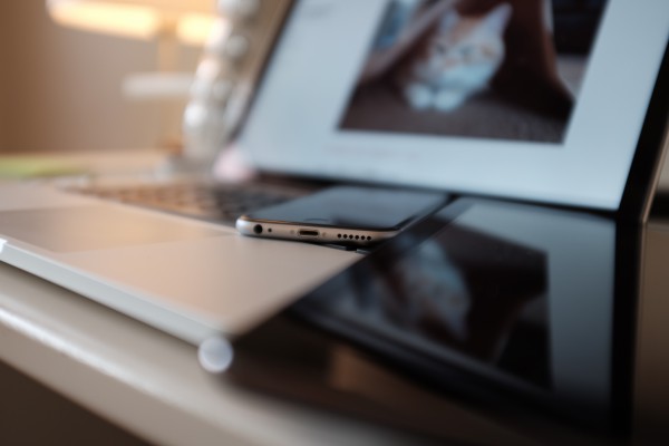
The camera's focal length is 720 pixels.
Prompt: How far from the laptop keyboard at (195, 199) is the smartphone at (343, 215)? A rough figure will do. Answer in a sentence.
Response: The smartphone at (343, 215) and the laptop keyboard at (195, 199) sit about 11 cm from each other.

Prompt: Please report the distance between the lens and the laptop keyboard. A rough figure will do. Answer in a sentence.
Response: In camera coordinates, the laptop keyboard has a depth of 40 cm.

